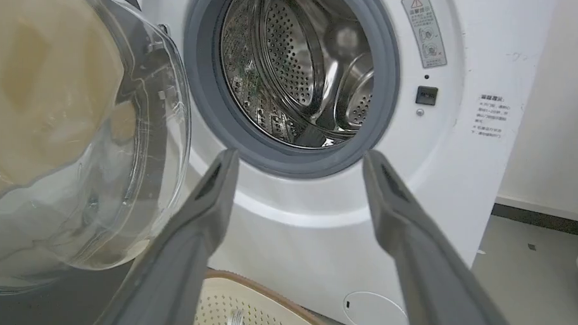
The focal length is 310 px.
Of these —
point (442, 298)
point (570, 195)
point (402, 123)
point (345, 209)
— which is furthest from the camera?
point (570, 195)

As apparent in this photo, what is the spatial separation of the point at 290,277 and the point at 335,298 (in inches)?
3.54

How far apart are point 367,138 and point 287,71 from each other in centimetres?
45.2

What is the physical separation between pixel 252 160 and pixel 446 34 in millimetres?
334

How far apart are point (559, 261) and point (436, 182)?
0.63 metres

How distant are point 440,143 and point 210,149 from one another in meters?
0.37

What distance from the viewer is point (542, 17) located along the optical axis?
0.26 m

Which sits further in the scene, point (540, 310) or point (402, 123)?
point (540, 310)

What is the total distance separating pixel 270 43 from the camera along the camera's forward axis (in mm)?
782

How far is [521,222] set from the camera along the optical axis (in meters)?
0.86

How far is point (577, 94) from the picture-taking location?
65.6 centimetres

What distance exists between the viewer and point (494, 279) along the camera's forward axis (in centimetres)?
70.5

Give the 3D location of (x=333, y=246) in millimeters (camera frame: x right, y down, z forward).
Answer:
(73, 134, 510)

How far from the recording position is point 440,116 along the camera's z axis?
359 millimetres

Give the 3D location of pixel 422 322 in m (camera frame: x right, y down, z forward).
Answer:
(0.027, 0.033, 0.064)

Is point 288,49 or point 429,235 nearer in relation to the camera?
point 429,235

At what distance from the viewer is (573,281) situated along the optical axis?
68.8 centimetres

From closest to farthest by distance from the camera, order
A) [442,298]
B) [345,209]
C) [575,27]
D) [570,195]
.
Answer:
[442,298] < [345,209] < [575,27] < [570,195]

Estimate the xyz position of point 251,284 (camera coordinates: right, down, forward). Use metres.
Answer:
(-0.062, 0.200, 0.528)

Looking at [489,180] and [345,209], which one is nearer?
[489,180]

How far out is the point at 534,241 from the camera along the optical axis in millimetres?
801

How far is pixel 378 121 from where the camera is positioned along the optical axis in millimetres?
395

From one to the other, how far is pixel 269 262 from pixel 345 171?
0.26 metres
